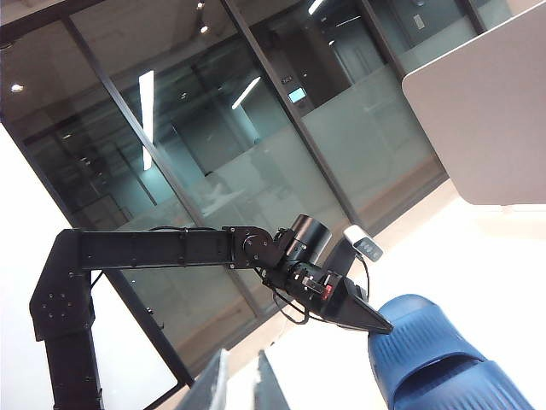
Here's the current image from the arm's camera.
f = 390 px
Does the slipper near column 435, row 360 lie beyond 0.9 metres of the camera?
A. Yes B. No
B
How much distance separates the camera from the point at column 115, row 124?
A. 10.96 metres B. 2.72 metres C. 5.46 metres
B
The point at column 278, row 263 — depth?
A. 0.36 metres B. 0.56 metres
B
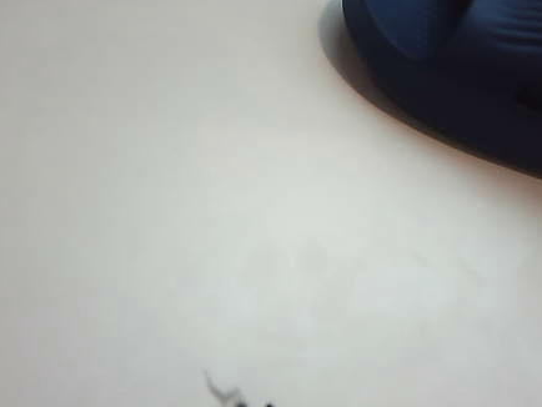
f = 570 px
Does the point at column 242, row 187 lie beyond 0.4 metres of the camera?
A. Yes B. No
B
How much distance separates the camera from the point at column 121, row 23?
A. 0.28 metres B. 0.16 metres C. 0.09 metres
A
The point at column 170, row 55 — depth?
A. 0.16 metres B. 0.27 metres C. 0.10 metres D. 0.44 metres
B
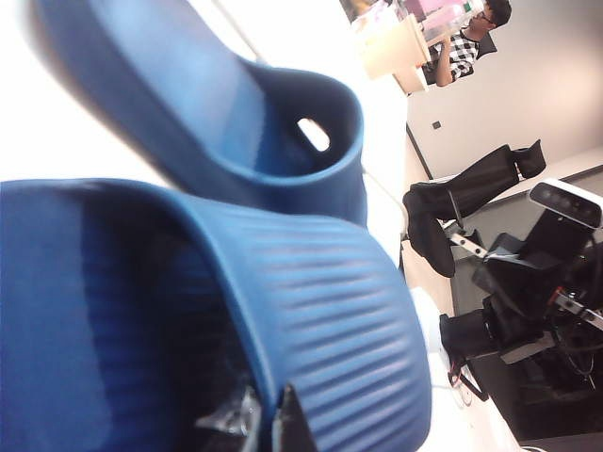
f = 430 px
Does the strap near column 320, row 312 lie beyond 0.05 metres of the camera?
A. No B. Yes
B
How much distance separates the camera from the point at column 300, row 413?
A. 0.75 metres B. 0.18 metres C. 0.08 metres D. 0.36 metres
C
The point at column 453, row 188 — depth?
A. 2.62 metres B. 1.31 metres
A
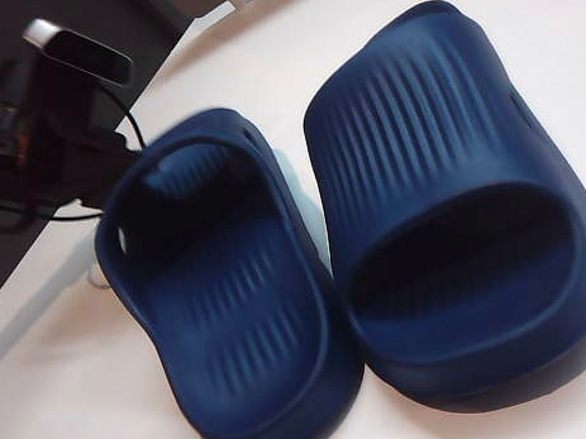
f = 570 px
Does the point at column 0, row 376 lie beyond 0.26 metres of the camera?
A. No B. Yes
B
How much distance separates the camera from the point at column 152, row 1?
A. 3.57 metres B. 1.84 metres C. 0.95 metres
A
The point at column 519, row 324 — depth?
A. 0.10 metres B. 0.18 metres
B
